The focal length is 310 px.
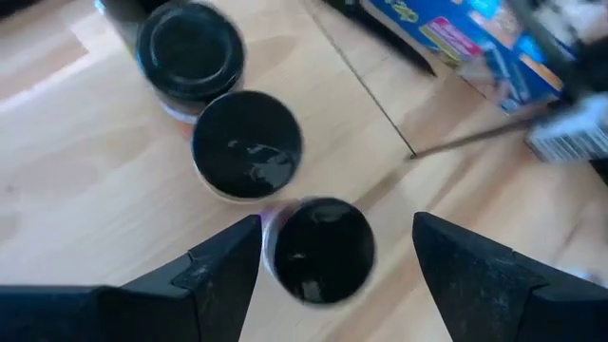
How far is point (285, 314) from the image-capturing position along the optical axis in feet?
0.887

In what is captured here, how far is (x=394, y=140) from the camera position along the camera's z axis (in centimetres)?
26.4

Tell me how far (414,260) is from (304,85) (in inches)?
7.85

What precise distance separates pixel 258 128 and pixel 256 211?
11.7 cm

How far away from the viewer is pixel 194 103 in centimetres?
13.0

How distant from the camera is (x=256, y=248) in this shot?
97mm

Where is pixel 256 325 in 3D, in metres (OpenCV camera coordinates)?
(-0.043, 0.131, 0.264)

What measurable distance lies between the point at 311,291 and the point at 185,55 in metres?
0.110

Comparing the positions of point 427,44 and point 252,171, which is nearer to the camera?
point 252,171

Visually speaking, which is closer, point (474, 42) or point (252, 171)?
point (252, 171)

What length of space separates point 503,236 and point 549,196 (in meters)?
0.082

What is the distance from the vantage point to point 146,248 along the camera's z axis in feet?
0.693

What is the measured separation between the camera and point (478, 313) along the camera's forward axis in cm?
7.1

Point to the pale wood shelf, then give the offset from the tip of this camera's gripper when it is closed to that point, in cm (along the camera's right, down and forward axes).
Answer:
(85,190), offset (-15.9, -0.8, 9.6)

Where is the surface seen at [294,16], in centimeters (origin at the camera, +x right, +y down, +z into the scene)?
(-0.9, -13.1, 25.6)

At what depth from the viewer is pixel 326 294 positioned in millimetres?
124

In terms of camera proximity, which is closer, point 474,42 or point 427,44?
point 474,42

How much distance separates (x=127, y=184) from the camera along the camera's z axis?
0.212 m
